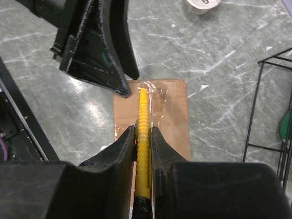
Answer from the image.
Please report the distance between the lens and point <77, 48>. Answer in centimetres. Answer in JSON.
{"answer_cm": 18.6}

Give me the depth of the yellow utility knife at pixel <143, 114>. Answer in centimetres. Answer in JSON.
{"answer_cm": 15.0}

point <106, 19> further than 9.8 centimetres from cam
Answer in JSON.
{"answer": true}

Find out if point <31, 110> is farther than 20 centimetres from the camera
Answer in JSON.
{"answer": true}

Let me know the depth of point <210, 75>. Answer in centimetres. Answer in JSON.
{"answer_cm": 46.0}

between point <175, 68> and point <73, 30> which is further from camera
Answer in JSON.
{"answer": "point <175, 68>"}

how far away is point <31, 110> from the yellow utility knife at pixel <143, 114>
Answer in centimetres. Answer in JSON.
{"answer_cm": 44.4}

